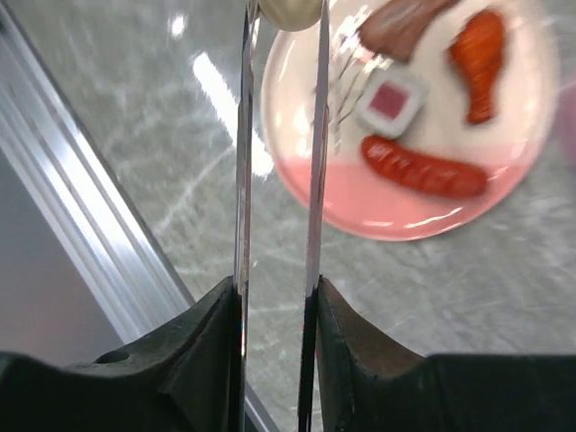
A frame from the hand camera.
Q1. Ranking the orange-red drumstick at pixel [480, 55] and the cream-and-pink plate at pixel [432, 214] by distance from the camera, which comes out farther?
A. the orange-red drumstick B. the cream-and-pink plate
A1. B. the cream-and-pink plate

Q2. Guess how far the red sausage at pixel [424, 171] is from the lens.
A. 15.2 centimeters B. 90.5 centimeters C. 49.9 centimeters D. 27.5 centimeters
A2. D. 27.5 centimeters

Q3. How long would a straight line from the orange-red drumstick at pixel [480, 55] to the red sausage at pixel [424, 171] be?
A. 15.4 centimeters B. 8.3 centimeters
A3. B. 8.3 centimeters

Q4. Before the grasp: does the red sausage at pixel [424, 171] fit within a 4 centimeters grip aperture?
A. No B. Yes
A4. B. Yes

